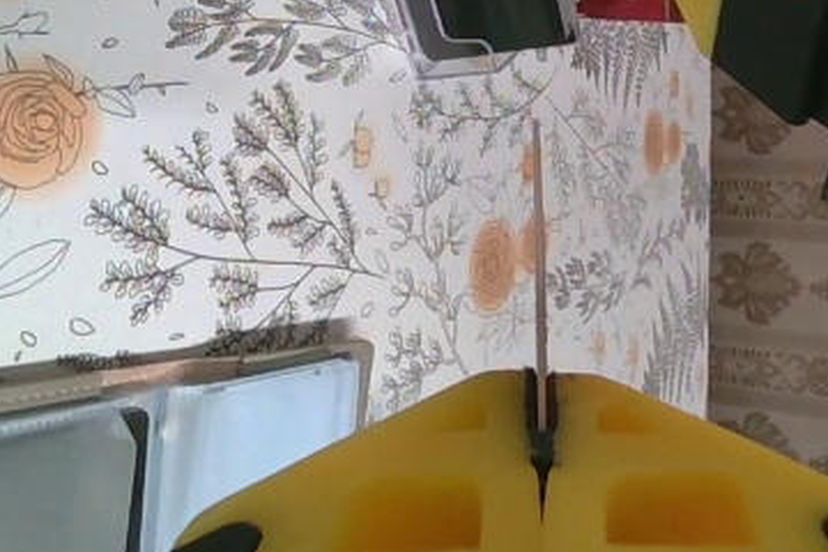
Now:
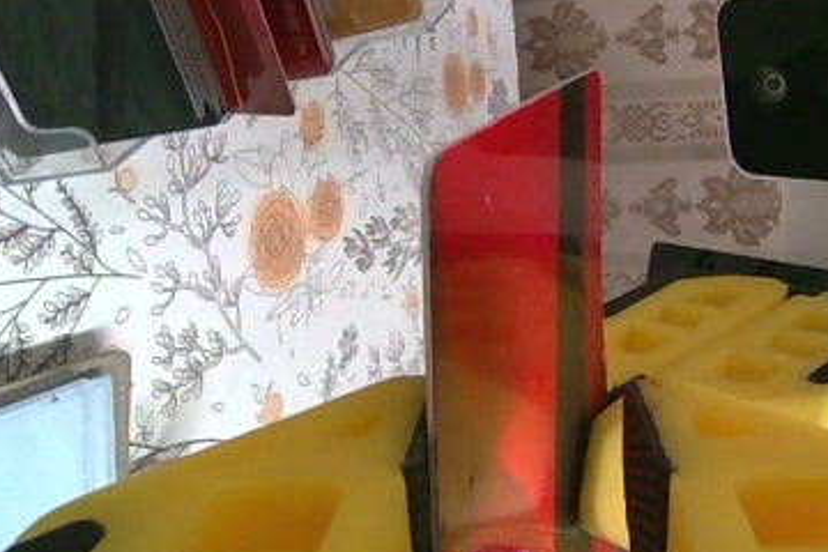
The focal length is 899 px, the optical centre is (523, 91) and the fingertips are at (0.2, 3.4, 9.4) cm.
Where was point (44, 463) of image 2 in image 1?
[300, 427]
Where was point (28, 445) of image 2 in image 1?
[292, 408]
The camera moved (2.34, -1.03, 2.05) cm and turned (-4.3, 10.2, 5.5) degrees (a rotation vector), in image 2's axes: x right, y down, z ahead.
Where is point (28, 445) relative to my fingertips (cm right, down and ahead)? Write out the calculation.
Match in image 1: (292, 408)
Lens distortion: small
Corrected for the turn = (292, 408) rotated by (4.3, -10.2, -5.5) degrees = (150, 380)
Shift in x = 150 - 28 = 122 px
Pixels from centre = 150 - 523 = -373 px
Depth = (focal length * move right - pixels from centre * move ahead) / shift = (899 * 2.34 - (-373) * 2.05) / 122 = (2103.66 - (-764.65)) / 122 = 2868.31 / 122 = 23.5 cm
Right of the camera = (x - centre x) * depth / focal length = (28 - 523) * 23.5 / 899 = -12.9 cm
Down from the camera = (y - centre y) * depth / focal length = (445 - 91) * 23.5 / 899 = 9.3 cm
From the fingertips = (right, down, depth) - fingertips = (-12.9, 9.3, 23.5) - (0.2, 3.4, 9.4) = (-13.1, 5.9, 14.1) cm
Between the fingers? no
